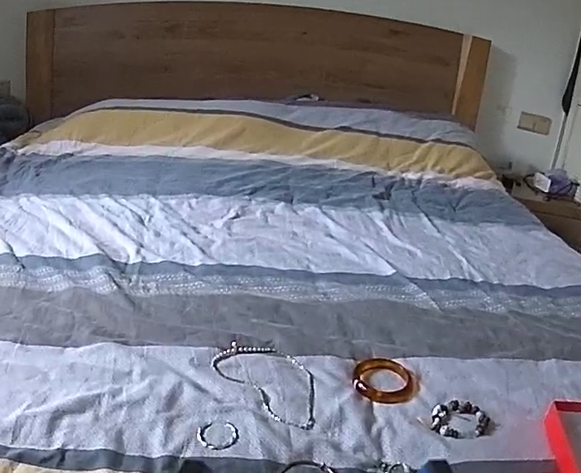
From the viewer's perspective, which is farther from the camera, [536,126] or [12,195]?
[536,126]

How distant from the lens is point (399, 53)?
1932mm

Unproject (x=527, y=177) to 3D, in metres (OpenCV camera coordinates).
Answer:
(1.063, -0.304, 2.133)

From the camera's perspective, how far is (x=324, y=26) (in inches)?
73.98

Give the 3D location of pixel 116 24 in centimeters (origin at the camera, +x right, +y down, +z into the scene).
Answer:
(-67.8, -86.0, 180.8)

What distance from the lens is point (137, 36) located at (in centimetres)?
183.2

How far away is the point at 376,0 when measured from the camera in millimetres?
1892

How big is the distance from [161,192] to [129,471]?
2.696 feet

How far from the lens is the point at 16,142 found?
1.491 meters

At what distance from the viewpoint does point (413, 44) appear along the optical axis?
6.301 ft

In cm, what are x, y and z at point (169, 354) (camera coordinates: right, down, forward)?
(-15.1, 14.1, 60.2)

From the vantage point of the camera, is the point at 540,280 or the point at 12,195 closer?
the point at 540,280

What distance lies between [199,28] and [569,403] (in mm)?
1801

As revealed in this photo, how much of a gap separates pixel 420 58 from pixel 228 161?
3.313ft

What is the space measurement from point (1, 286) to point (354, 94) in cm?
157.8

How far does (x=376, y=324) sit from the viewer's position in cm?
72.1

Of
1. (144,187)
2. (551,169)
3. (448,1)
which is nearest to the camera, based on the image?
(144,187)

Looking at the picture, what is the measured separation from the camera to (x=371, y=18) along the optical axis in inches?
73.92

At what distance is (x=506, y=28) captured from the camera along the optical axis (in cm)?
195.7

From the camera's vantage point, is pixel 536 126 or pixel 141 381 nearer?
pixel 141 381

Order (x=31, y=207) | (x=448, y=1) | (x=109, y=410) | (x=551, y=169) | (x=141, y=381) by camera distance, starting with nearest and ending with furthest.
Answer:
(x=109, y=410) < (x=141, y=381) < (x=31, y=207) < (x=448, y=1) < (x=551, y=169)

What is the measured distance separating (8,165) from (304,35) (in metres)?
1.170

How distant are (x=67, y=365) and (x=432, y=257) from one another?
2.286 feet
